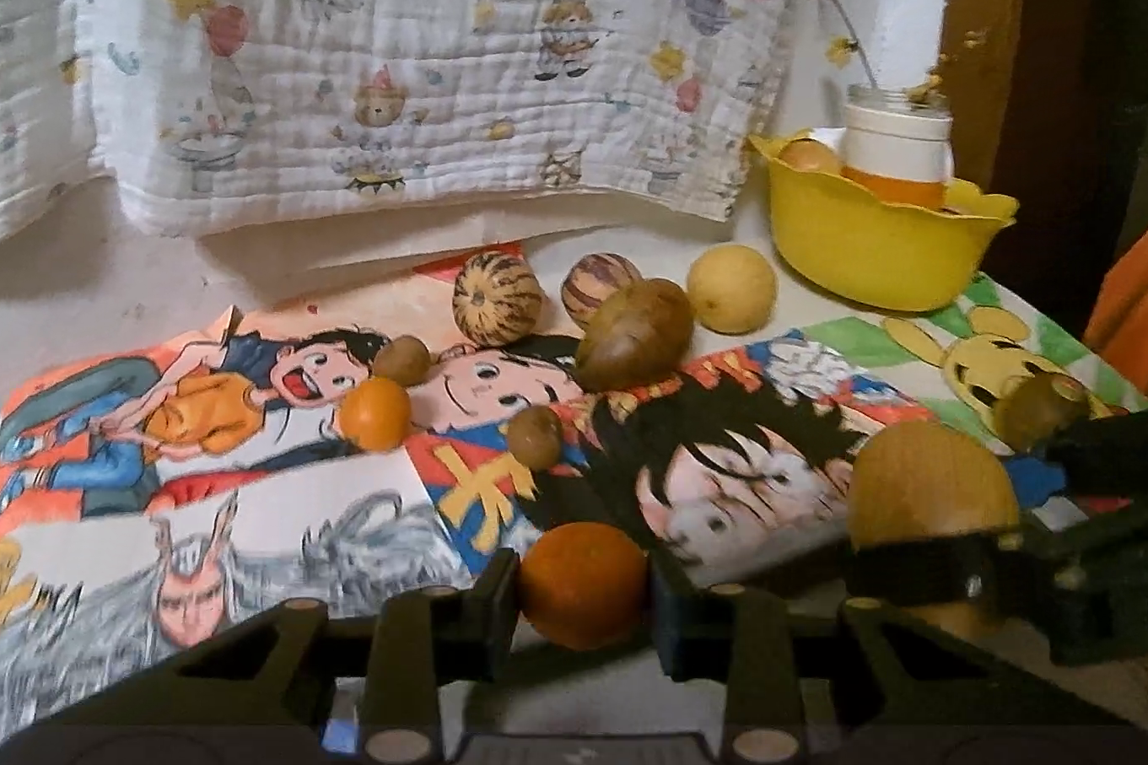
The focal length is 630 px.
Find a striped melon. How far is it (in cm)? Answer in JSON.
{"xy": [498, 298], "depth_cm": 33.2}
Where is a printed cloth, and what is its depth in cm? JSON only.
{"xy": [245, 24], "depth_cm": 22.4}
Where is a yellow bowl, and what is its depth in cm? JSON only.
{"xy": [864, 248], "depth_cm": 38.5}
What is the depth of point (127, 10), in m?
0.176
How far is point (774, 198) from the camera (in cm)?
43.8
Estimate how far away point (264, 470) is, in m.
0.262
